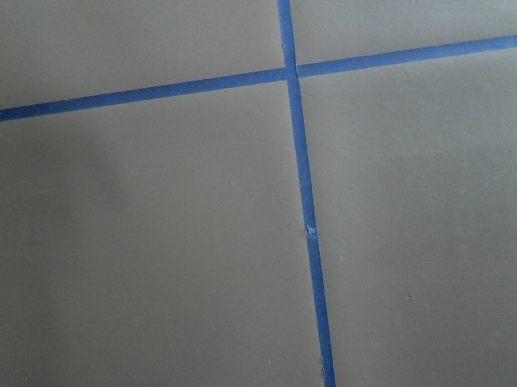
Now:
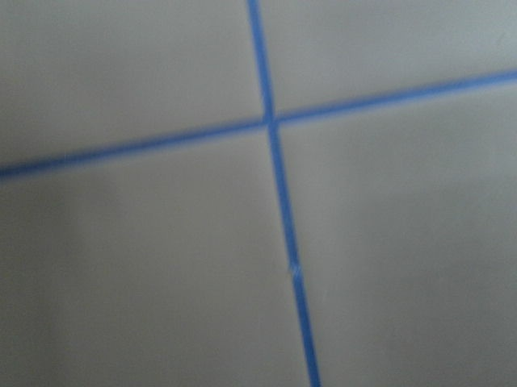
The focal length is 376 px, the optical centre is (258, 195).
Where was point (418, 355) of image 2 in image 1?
[433, 323]
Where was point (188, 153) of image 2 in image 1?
[203, 101]
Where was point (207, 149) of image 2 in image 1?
[223, 97]
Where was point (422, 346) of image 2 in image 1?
[437, 314]
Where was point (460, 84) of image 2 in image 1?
[498, 38]
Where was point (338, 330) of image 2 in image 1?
[351, 295]
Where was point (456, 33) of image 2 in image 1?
out of view
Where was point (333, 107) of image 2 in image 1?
[361, 57]
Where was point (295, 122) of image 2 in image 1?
[319, 72]
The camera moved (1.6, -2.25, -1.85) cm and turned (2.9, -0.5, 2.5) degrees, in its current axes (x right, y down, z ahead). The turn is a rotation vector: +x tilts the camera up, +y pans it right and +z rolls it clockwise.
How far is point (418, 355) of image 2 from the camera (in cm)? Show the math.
Match in image 1: (433, 323)
Lens distortion: small
With the camera's turn undone = (433, 323) rotated by (-2.9, 0.5, -2.5) degrees = (446, 337)
Disparity in x = 446 - 418 = 28 px
Pixels from centre = 446 - 258 = 188 px
Depth = (focal length · move right - pixels from centre · move ahead) / disparity = (376 · 1.6 - 188 · (-1.85)) / 28 = (601.6 - (-347.8)) / 28 = 949.4 / 28 = 33.9 cm
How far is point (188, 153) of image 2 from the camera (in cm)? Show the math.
Match in image 1: (203, 101)
Lens distortion: small
With the camera's turn undone = (203, 101) rotated by (-2.9, 0.5, -2.5) degrees = (203, 123)
Disparity in y = 123 - 153 = -30 px
Pixels from centre = 123 - 195 = -72 px
Depth = (focal length · move down - pixels from centre · move ahead) / disparity = (376 · (-2.25) - (-72) · (-1.85)) / (-30) = (-846 - 133.2) / (-30) = -979.2 / (-30) = 32.6 cm
